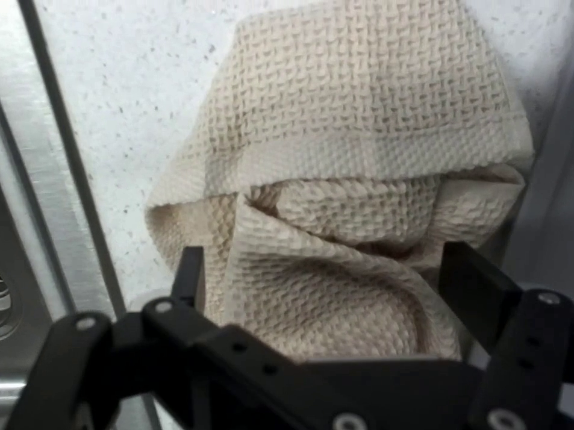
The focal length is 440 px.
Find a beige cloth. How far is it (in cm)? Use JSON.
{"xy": [339, 170], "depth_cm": 16.6}
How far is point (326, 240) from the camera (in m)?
0.18
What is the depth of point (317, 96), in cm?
17.2
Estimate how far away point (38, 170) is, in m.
0.22
